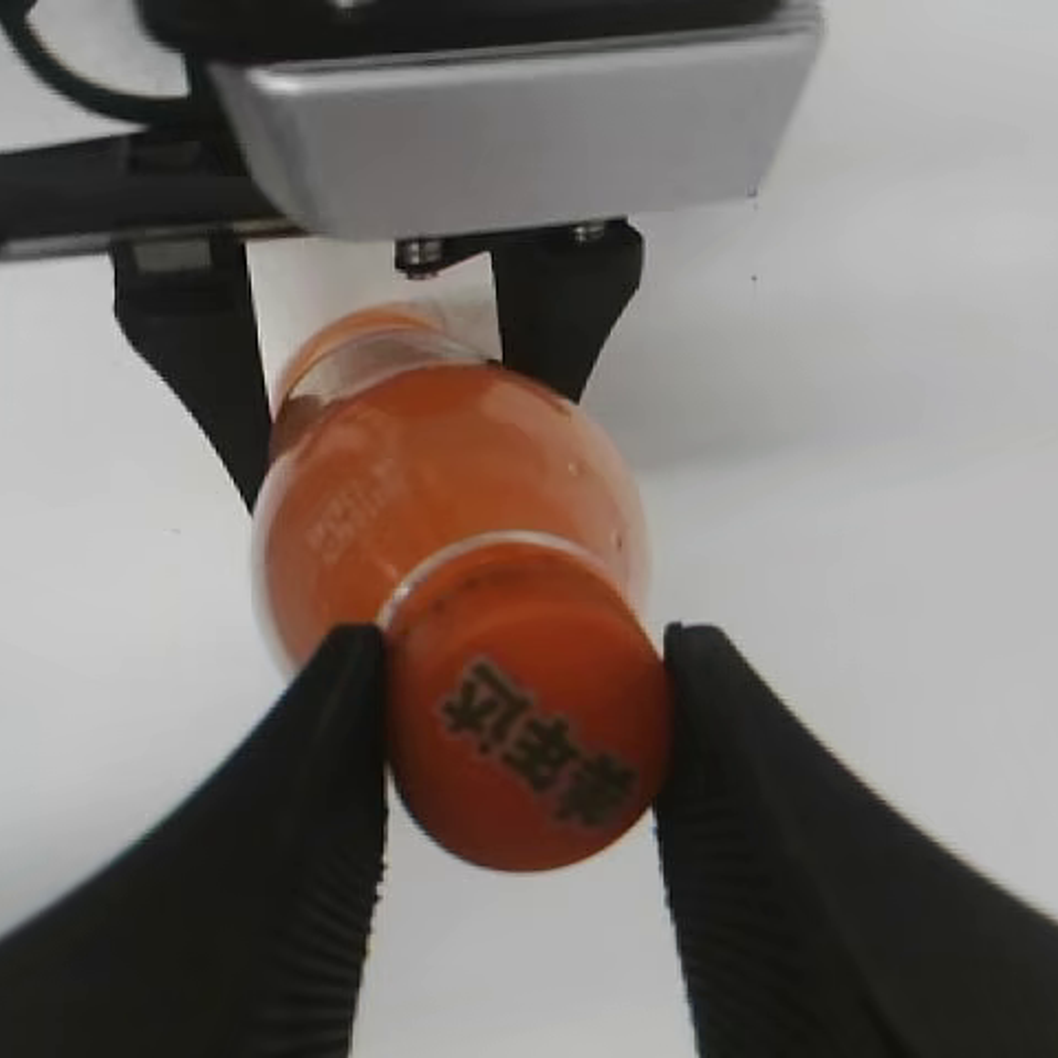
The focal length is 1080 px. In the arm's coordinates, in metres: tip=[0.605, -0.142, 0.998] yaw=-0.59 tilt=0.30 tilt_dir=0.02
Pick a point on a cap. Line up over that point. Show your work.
Cap: pixel (530, 739)
Spot straight below the gripper: (527, 715)
Offset right in the picture: about -0.003 m
Offset up in the picture: about 0.005 m (as if seen from straight overhead; perspective puts the point's pixel below the landing spot)
Picture right, in the arm's axes = (cos(yaw), sin(yaw)) = (cos(-0.59), sin(-0.59)) = (0.831, -0.556)
Picture up, in the arm's axes = (-sin(yaw), cos(yaw)) = (0.556, 0.831)
Move = offset right * picture right + offset up * picture up = -0.003 * (0.831, -0.556) + 0.005 * (0.556, 0.831) = (0.000, 0.006) m
New position = tip + move = (0.605, -0.142) + (0.000, 0.006) = (0.605, -0.136) m
Length of the move = sqrt(0.000^2 + 0.006^2) = 0.006 m
Lined up before the move (within 0.02 m)? 0.006 < 0.02, so yes
